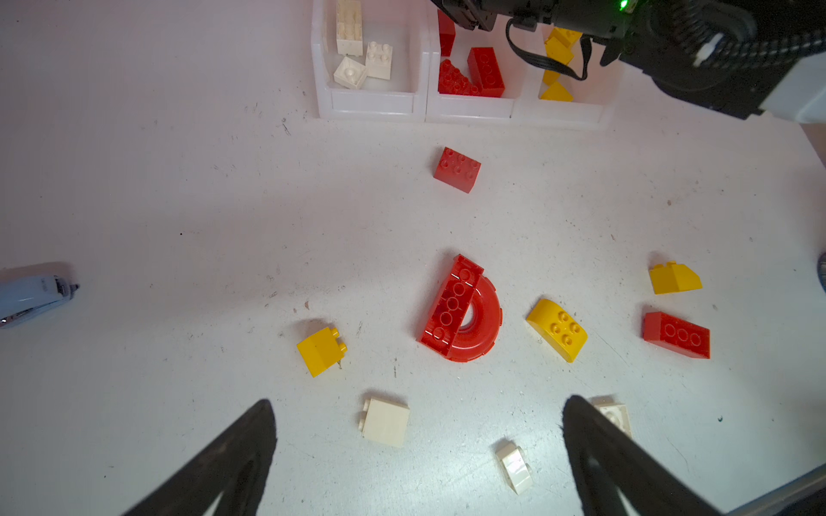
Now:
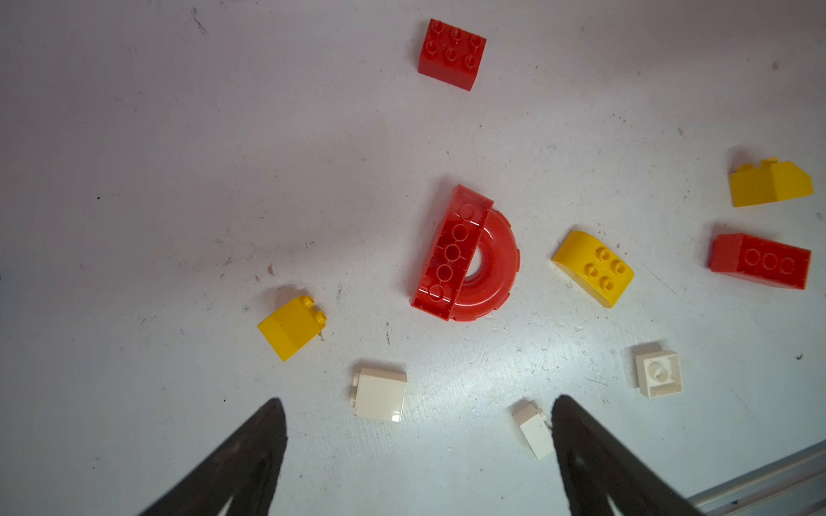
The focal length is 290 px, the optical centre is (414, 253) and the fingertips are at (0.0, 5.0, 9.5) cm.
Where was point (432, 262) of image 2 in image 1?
[437, 310]
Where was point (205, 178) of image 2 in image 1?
[268, 229]
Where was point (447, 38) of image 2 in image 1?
[455, 159]
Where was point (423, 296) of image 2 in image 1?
[428, 336]
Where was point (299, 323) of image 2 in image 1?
[328, 348]
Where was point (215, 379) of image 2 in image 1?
[241, 396]
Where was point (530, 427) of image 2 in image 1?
[511, 462]
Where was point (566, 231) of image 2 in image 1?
[536, 298]
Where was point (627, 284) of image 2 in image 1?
[583, 343]
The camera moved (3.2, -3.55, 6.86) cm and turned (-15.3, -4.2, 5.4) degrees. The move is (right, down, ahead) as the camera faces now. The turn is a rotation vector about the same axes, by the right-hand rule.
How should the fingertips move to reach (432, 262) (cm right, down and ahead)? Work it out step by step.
In image 1: (437, 310)
Lens distortion: small, but non-square pixels can throw off triangulation
Depth by eye ≈ 23.1 cm
Right of the camera = (x - centre x) · depth / focal length = (432 - 414) · 23.1 / 290 = 1.4 cm
Down from the camera = (y - centre y) · depth / focal length = (262 - 253) · 23.1 / 290 = 0.7 cm
From the fingertips = (right, down, depth) - fingertips = (1.4, 0.7, 23.1) - (0.0, 5.0, 9.5) = (1.4, -4.3, 13.6) cm
Between the fingers? no
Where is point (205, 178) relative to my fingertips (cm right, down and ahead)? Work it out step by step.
In image 1: (268, 229)
Lens distortion: small
Corrected for the turn = (268, 229) rotated by (15.3, 4.2, -5.4) degrees = (282, 163)
Shift in x = 282 - 205 = 77 px
Pixels from centre = 282 - 414 = -132 px
Depth = (focal length · move right - pixels from centre · move ahead) / shift = (290 · 3.2 - (-132) · 6.86) / 77 = (928 - (-905.52)) / 77 = 1833.52 / 77 = 23.8 cm
Right of the camera ≈ -17.2 cm
Down from the camera ≈ -5.8 cm
From the fingertips = (right, down, depth) - fingertips = (-17.2, -5.8, 23.8) - (0.0, 5.0, 9.5) = (-17.2, -10.8, 14.3) cm
Between the fingers? no
